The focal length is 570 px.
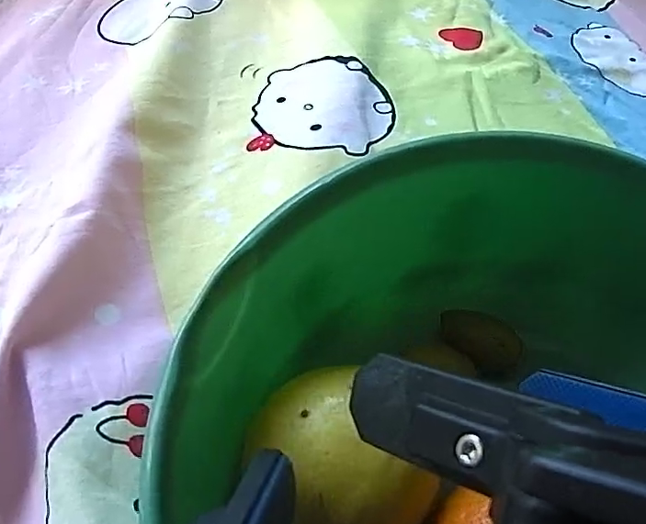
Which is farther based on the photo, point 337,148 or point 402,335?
point 337,148

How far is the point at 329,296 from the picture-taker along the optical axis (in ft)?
0.573

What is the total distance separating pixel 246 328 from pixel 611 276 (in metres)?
0.134

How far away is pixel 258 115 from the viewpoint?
0.259 metres

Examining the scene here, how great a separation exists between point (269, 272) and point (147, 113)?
0.444 feet

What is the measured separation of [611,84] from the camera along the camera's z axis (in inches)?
12.53

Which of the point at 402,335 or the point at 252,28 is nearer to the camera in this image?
the point at 402,335

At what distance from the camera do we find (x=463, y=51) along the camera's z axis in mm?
307

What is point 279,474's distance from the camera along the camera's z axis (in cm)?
9.9

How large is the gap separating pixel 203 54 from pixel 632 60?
28.9 centimetres

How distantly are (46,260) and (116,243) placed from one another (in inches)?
1.14

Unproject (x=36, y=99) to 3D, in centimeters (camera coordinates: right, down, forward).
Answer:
(-15.1, -8.6, 25.8)

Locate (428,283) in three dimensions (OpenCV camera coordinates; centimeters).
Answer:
(3.7, 0.7, 19.7)

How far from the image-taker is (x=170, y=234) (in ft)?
0.722

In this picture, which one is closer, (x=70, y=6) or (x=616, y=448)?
(x=616, y=448)

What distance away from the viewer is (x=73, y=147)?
0.234 m

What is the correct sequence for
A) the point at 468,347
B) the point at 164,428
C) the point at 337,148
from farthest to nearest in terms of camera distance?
1. the point at 337,148
2. the point at 468,347
3. the point at 164,428

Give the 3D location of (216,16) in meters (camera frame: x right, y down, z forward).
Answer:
(-0.065, -0.139, 0.297)

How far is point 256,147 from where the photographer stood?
0.808 ft

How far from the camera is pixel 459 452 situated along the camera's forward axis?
8.5 cm

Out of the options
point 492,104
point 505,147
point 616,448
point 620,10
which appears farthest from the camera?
point 620,10

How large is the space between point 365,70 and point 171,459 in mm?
223

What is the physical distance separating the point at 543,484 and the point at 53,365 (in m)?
0.162
